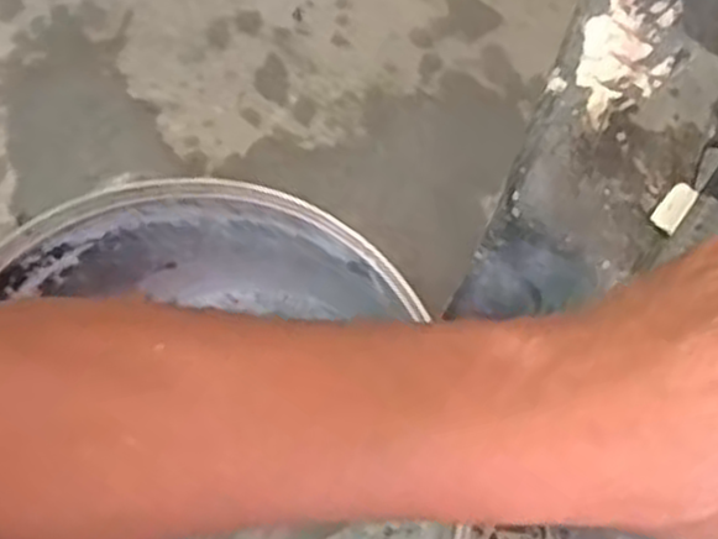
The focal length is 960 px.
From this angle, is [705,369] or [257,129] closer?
[705,369]

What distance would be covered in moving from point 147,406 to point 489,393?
0.093m

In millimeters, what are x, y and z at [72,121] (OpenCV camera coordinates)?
(-262, -137, 899)

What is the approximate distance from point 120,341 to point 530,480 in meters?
0.120

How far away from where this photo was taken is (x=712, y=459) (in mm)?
259

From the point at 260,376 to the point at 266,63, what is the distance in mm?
663

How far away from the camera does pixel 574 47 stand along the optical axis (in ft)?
1.434

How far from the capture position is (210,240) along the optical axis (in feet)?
1.953

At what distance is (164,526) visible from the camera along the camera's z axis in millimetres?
272

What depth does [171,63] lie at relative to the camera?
90.1 centimetres

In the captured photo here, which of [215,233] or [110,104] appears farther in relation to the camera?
[110,104]

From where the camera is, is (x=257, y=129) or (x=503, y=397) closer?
(x=503, y=397)

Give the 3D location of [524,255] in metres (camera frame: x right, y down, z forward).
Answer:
(0.078, -0.007, 0.445)

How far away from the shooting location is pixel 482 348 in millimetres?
278

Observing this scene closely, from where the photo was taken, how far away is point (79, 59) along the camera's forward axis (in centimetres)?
91.4

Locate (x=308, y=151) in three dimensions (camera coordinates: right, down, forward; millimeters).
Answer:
(-45, -108, 871)

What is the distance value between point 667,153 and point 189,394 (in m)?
0.261

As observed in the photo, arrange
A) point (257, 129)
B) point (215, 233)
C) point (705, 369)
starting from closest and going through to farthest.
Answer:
point (705, 369) < point (215, 233) < point (257, 129)

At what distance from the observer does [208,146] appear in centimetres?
87.6

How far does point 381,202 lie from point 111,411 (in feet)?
1.961

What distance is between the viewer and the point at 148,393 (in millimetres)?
270

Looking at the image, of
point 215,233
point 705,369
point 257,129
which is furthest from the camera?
point 257,129
